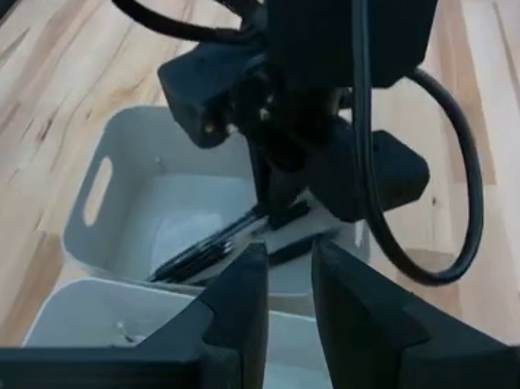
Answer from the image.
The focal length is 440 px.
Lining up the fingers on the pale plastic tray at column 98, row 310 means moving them 10.5 centimeters to the left and 11.6 centimeters down.
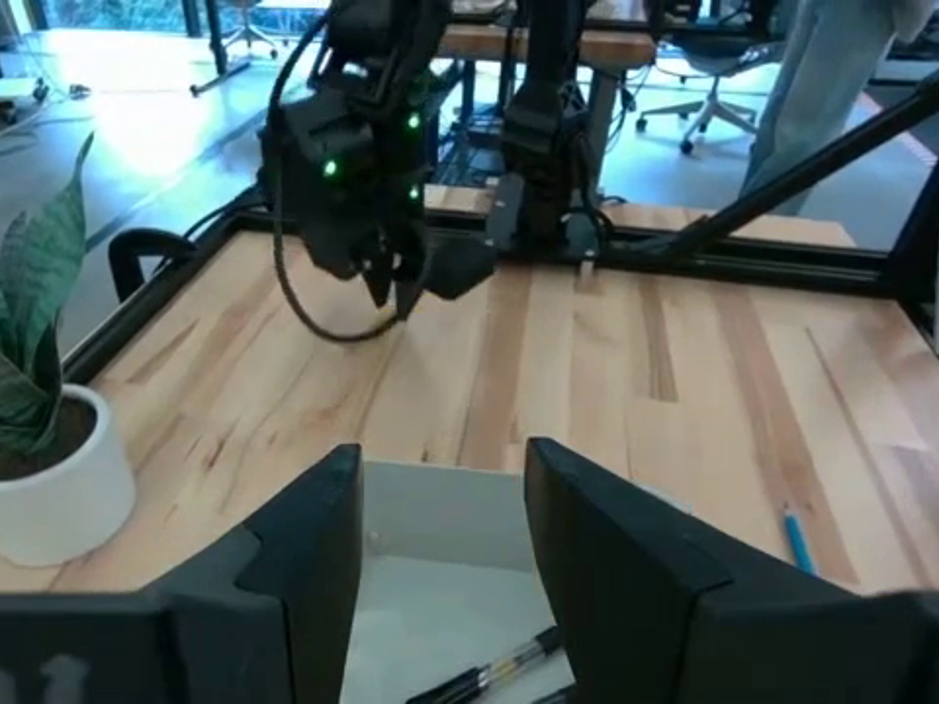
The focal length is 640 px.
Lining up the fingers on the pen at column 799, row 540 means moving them 26.0 centimeters to the right and 19.6 centimeters down.
